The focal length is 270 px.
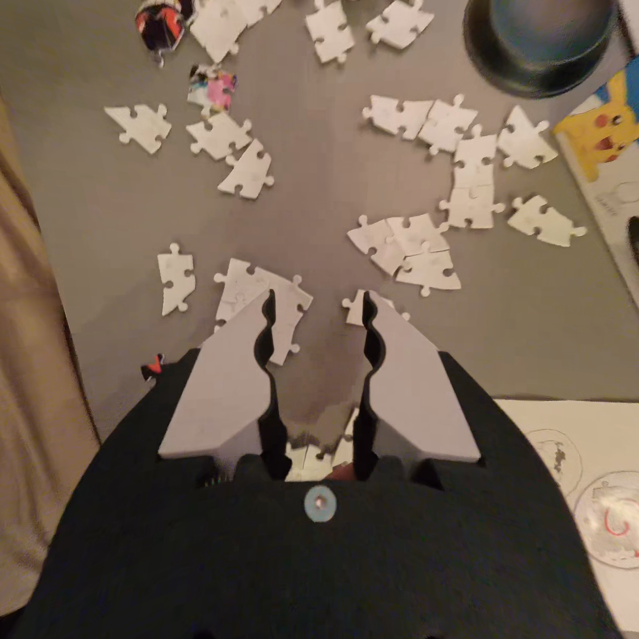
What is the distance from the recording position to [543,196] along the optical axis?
17.3cm

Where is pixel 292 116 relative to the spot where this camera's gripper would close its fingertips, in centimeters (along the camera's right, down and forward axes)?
(-1.8, -11.9, 2.5)

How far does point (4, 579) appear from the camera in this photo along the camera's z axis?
0.653ft

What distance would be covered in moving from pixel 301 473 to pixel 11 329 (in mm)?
230

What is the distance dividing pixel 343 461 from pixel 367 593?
0.149 meters

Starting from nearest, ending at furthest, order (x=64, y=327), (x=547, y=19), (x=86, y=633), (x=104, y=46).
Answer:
(x=86, y=633), (x=547, y=19), (x=104, y=46), (x=64, y=327)

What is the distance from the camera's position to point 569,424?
17.2cm

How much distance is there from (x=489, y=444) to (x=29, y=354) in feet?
0.931

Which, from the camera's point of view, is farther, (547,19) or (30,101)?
(30,101)

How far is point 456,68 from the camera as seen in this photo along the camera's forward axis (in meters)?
0.174

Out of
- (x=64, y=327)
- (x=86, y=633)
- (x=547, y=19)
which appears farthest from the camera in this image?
(x=64, y=327)

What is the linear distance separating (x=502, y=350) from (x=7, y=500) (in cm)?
35.3

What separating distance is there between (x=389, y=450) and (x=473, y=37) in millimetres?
247

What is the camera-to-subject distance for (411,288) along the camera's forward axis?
176mm

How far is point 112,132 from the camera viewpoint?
0.592 feet

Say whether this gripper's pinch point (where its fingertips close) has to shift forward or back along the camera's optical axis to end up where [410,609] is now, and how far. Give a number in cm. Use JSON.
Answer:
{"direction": "back", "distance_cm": 11.4}

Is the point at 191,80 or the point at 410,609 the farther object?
the point at 191,80

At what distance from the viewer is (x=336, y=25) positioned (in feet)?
0.571

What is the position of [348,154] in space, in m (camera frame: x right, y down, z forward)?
(0.019, -0.109, 0.177)

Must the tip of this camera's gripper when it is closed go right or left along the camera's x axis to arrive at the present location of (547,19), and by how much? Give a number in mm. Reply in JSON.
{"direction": "right", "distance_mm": 135}

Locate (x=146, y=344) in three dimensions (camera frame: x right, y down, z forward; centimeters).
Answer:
(-11.7, 1.7, 18.2)

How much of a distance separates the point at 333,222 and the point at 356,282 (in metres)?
0.043

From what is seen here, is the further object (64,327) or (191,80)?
(64,327)

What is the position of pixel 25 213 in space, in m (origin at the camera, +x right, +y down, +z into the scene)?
(-0.217, -0.078, 0.199)

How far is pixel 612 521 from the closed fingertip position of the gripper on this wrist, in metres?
0.238

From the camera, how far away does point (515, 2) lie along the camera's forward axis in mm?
160

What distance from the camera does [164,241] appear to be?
181mm
